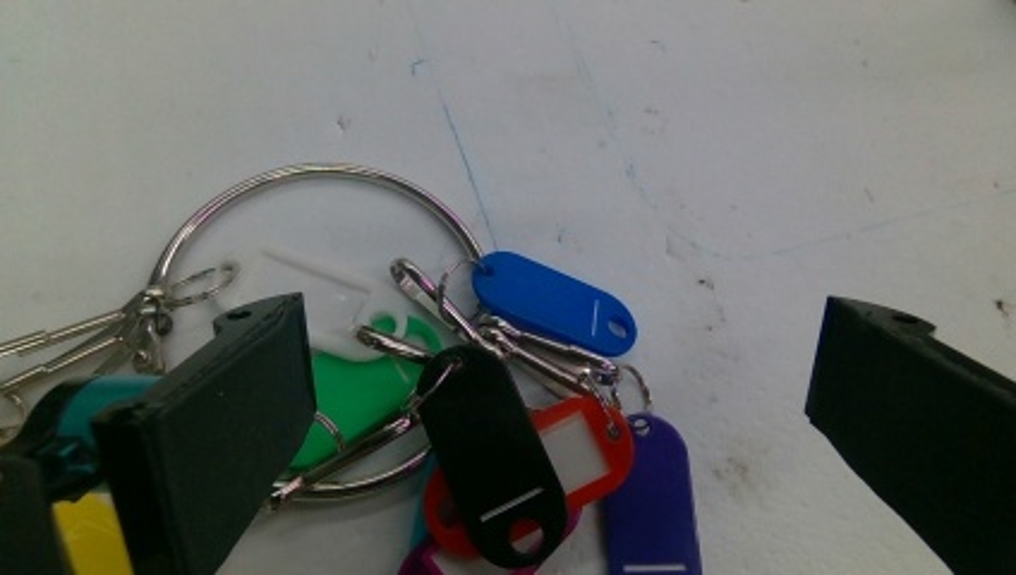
Prompt: If the green tag @ column 365, row 389 were pushed straight toward the blue tag @ column 554, row 305, which way would it move from the camera's view, right or left?
1. right
2. left
Response: 1

Prompt: If the blue tag @ column 554, row 305 were pushed toward the left edge of the photo, would it get horizontally farther from the green tag @ column 365, row 389?
1. yes
2. no
Response: 2

